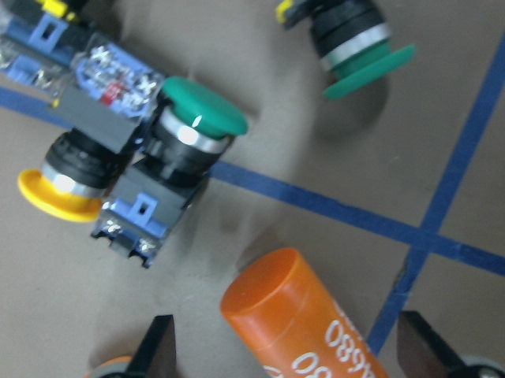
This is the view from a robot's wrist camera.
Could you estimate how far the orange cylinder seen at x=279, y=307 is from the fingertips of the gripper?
I'd put it at 0.008 m.
